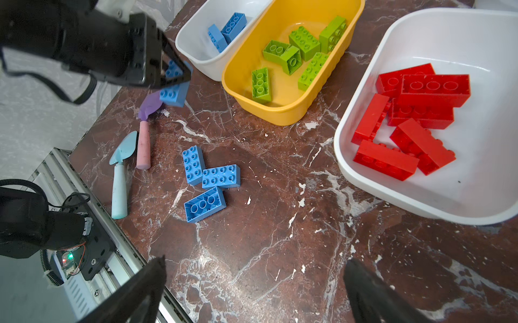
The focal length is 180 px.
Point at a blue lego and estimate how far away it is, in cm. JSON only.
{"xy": [207, 203], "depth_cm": 30.0}
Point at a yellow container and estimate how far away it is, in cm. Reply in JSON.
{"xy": [288, 14], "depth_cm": 37.2}
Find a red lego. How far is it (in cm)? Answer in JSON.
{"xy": [412, 138], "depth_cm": 22.4}
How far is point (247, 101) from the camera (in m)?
0.283
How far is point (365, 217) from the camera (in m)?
0.241
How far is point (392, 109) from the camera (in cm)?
25.0
